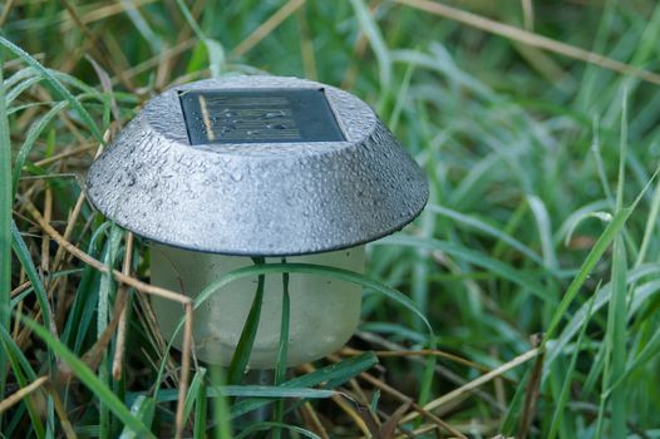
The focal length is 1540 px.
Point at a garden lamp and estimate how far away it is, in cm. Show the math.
Position in the image: (257, 203)
Endpoints: (89, 171), (398, 228)
Size in pixels = sqrt((398 - 89)**2 + (228 - 171)**2) = 314 px
Real size ~ 10.7 cm
Distance from the camera = focal length * real size / size in pixels = 1540 * 10.7 / 314 = 52.5 cm
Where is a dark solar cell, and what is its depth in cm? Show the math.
Position in the image: (259, 117)
Endpoints: (183, 114), (335, 119)
Size in pixels = sqrt((335 - 183)**2 + (119 - 114)**2) = 152 px
Real size ~ 5.4 cm
Distance from the camera = focal length * real size / size in pixels = 1540 * 5.4 / 152 = 54.7 cm
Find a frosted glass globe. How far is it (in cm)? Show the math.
Position in the image: (234, 302)
Endpoints: (153, 297), (359, 315)
Size in pixels = sqrt((359 - 153)**2 + (315 - 297)**2) = 207 px
Real size ~ 7.4 cm
Distance from the camera = focal length * real size / size in pixels = 1540 * 7.4 / 207 = 55.1 cm
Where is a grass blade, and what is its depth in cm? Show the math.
Position in the image: (247, 334)
Endpoints: (234, 383), (262, 260)
Size in pixels = sqrt((262 - 234)**2 + (383 - 260)**2) = 126 px
Real size ~ 4.4 cm
Distance from the camera = focal length * real size / size in pixels = 1540 * 4.4 / 126 = 53.8 cm
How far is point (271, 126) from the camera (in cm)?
53.9
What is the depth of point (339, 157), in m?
0.521
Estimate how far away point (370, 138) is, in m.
0.539
